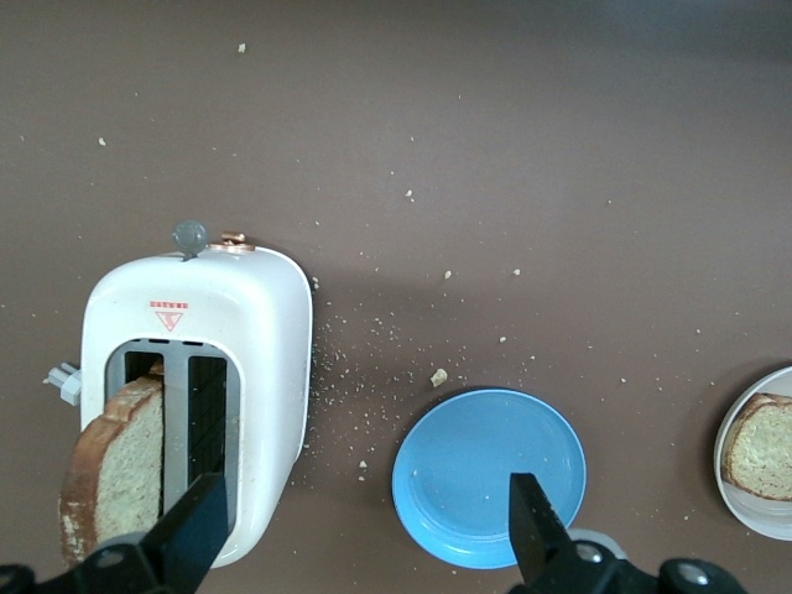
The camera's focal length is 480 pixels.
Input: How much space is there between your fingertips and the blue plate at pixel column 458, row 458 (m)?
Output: 0.357 m
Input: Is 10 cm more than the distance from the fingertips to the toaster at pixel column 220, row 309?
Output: no
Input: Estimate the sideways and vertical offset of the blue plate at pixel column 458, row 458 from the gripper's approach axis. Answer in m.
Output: right 0.070 m; down 0.130 m
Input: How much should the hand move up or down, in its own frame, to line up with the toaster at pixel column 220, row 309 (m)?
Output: up 0.045 m
